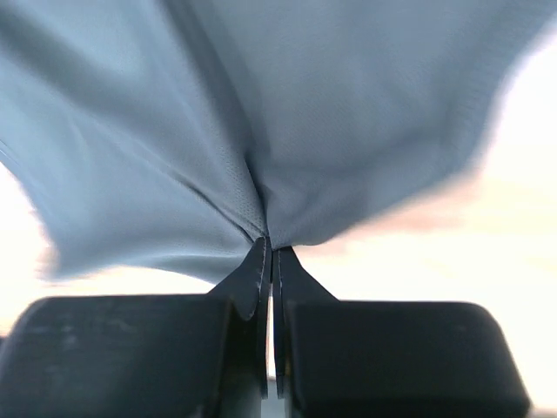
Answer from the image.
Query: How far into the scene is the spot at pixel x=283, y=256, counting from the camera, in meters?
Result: Approximately 0.120 meters.
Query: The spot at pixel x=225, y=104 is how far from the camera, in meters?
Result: Approximately 0.147 meters.
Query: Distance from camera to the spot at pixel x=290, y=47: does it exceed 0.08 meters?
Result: Yes.
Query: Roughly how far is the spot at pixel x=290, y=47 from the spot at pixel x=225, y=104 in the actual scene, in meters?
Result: Approximately 0.036 meters.
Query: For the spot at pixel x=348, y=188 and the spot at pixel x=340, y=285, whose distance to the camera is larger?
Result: The spot at pixel x=340, y=285.
